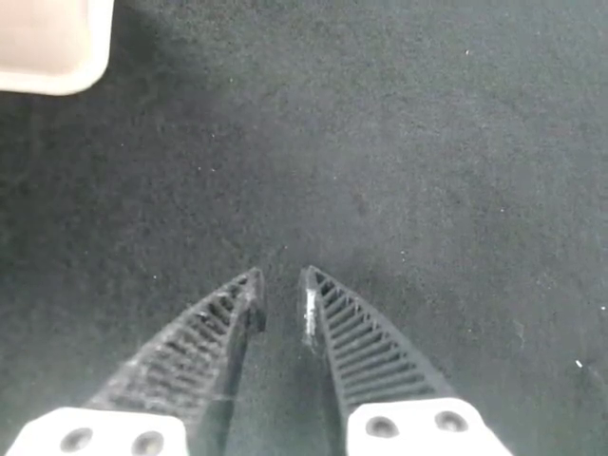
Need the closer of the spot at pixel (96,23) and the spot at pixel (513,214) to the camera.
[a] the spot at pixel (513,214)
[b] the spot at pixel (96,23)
[b]
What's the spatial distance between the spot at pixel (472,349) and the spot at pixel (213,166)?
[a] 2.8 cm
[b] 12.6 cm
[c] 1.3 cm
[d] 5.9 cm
[b]
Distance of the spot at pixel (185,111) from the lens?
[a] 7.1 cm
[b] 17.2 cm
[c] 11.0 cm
[b]
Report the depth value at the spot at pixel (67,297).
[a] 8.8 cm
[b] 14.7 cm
[b]
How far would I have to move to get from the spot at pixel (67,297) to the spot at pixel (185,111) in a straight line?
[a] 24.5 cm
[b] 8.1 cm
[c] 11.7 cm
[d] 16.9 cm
[b]
